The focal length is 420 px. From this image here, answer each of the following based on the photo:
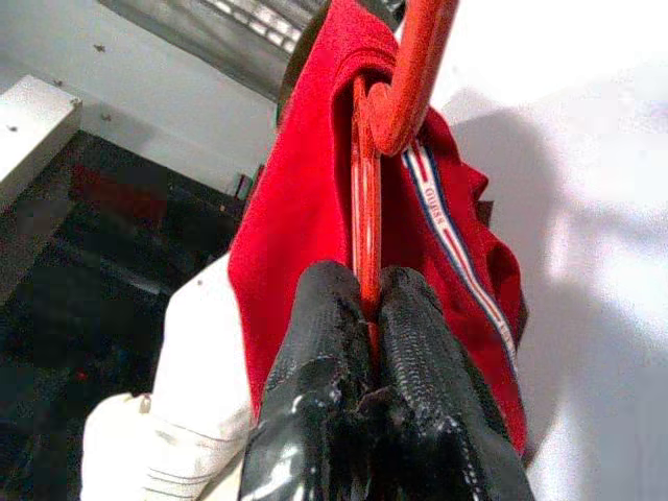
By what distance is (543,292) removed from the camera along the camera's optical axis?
19.2cm

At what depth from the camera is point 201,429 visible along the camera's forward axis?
409 millimetres

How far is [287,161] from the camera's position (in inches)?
7.13

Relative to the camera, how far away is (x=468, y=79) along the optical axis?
1.131ft

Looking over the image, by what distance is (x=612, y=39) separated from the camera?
214 millimetres

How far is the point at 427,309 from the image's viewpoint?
75 millimetres

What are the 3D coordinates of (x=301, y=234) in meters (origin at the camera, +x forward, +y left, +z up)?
(0.186, 0.015, 0.005)

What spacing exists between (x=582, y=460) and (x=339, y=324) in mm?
136

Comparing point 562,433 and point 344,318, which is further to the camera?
point 562,433

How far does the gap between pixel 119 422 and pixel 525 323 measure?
0.471 metres

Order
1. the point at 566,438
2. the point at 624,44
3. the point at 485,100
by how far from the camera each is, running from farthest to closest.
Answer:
the point at 485,100, the point at 624,44, the point at 566,438

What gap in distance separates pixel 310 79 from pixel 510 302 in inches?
5.44

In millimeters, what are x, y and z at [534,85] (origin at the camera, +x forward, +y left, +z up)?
(258, -123, 99)

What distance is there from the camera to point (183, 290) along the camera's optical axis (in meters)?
0.509

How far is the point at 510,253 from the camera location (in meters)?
0.207

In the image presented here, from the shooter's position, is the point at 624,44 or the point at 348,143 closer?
the point at 348,143

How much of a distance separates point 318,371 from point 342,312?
0.045 feet

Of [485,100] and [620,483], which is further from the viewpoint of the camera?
[485,100]

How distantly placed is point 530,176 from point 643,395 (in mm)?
125

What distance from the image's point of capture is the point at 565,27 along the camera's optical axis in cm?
25.2

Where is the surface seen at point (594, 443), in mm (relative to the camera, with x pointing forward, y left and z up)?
(149, -92, -70)

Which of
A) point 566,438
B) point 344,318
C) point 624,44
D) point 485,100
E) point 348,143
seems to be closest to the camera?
point 344,318
